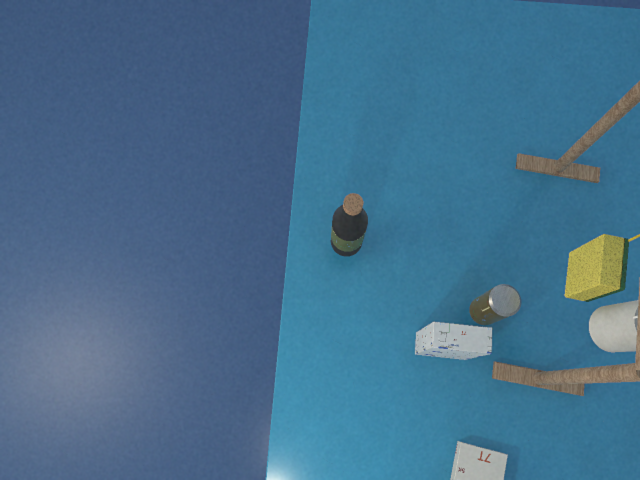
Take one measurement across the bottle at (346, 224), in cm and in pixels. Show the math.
Actual size ≈ 5.7 cm
Edges: (332, 223), (366, 226)
Size in pixels = √((366 − 332)² + (226 − 223)²) = 34 px
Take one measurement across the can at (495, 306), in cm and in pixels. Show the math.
Actual size ≈ 4.7 cm
Edges: (488, 291), (501, 318)
Size in pixels = √((501 − 488)² + (318 − 291)²) = 30 px
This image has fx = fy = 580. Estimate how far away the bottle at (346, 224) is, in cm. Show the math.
Distance from the camera = focal length × actual size ÷ size in pixels = 580 × 5.7 ÷ 34 = 97.2 cm
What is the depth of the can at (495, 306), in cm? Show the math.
Distance from the camera = focal length × actual size ÷ size in pixels = 580 × 4.7 ÷ 30 = 90.9 cm
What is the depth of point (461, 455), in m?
0.978
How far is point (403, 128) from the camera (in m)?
1.160
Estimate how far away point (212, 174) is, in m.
1.783
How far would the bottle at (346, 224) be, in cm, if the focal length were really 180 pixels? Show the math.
Distance from the camera = focal length × actual size ÷ size in pixels = 180 × 5.7 ÷ 34 = 30.2 cm
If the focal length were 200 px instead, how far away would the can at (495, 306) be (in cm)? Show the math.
Distance from the camera = focal length × actual size ÷ size in pixels = 200 × 4.7 ÷ 30 = 31.3 cm
